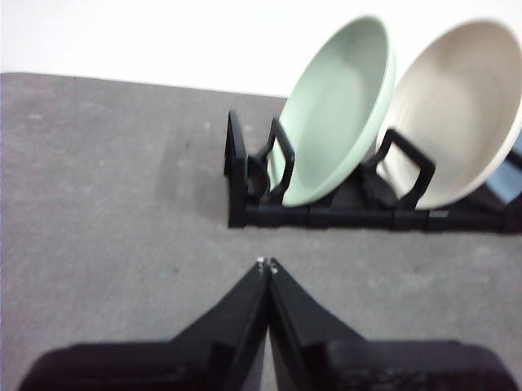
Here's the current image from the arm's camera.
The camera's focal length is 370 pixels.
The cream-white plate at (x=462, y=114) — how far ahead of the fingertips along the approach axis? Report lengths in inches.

11.6 in.

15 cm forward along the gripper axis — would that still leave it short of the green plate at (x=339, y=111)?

Yes.

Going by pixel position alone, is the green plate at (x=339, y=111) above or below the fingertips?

Above.

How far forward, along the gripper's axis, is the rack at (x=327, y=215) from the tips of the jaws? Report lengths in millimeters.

231 mm.

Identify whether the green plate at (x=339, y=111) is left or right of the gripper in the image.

Right.

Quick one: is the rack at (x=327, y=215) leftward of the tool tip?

No.

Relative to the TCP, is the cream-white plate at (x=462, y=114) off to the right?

Yes.

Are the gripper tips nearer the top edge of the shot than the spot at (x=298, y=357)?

Yes.

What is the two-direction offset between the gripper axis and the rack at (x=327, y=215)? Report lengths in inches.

2.4 in right, 3.1 in down.

